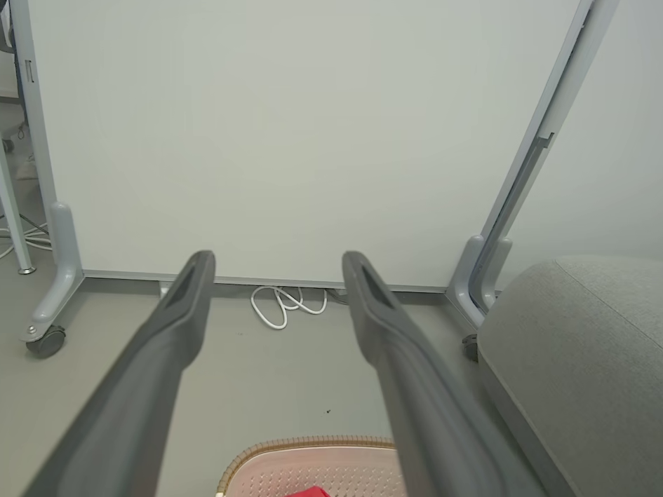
[INFO] which nearer the spot at pixel (124, 187) vs the spot at pixel (326, 483): the spot at pixel (326, 483)
[INFO] camera depth of the spot at pixel (161, 288): 78.3 centimeters
[INFO] the spot at pixel (254, 439) distance from lens: 56.1 centimeters
[INFO] est. distance the spot at pixel (254, 439) to the spot at pixel (531, 334): 48.0 centimeters
[INFO] the spot at pixel (462, 308) distance to camera: 89.8 centimeters
